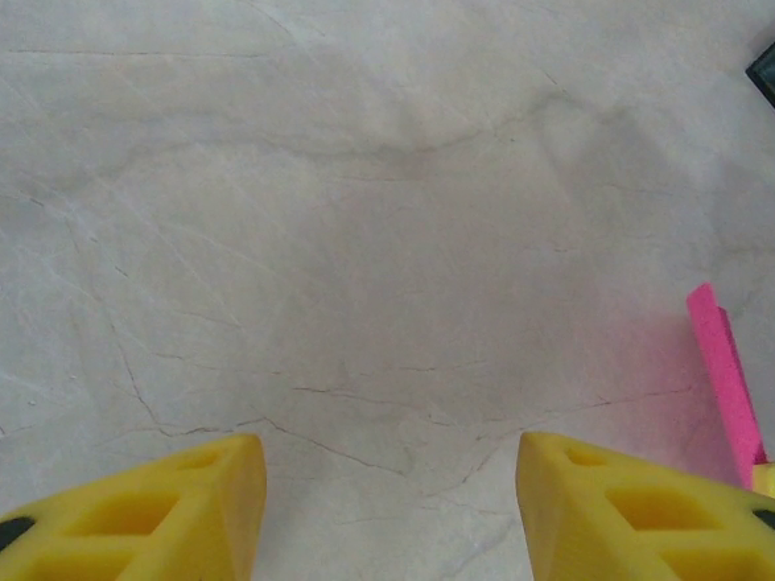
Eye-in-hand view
What lateral correction lines the TCP up with the pink paper @ (741,415) in millimeters? Answer in JSON. Count right as positive.

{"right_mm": 155}

how much further does the gripper need to advance to be level with the pink paper @ (741,415)
In millimeters, please. Answer in JSON.

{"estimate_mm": 105}

